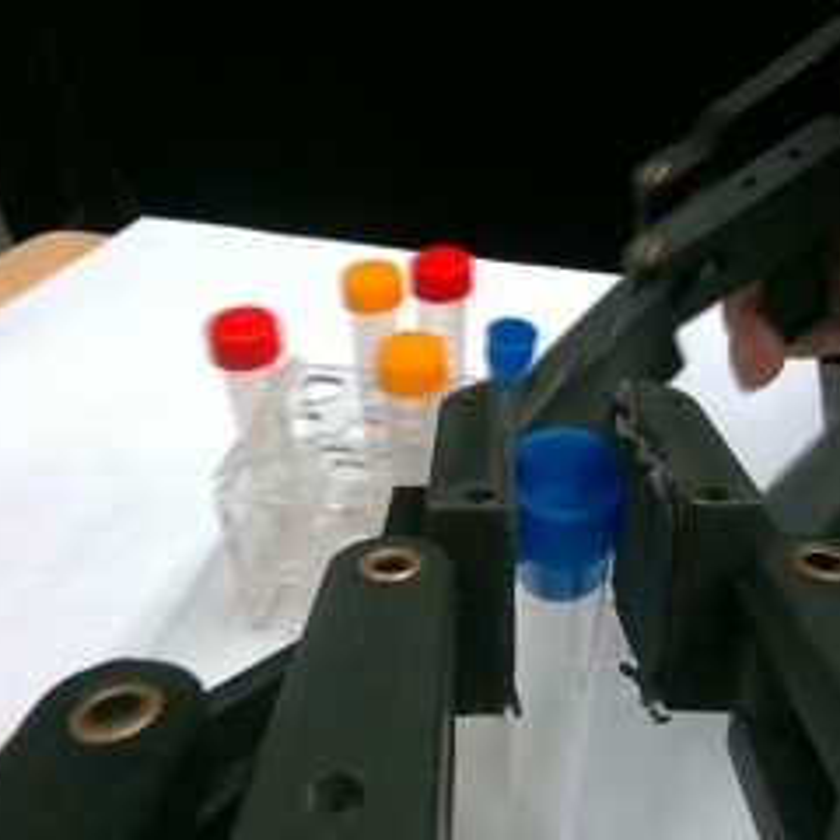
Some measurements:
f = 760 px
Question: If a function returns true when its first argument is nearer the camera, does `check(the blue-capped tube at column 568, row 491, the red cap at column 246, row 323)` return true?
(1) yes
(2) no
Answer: 1

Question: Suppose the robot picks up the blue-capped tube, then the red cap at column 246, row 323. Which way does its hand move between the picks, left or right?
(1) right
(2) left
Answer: 2

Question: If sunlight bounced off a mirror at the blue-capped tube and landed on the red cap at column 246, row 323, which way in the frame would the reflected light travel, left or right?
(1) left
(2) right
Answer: 1

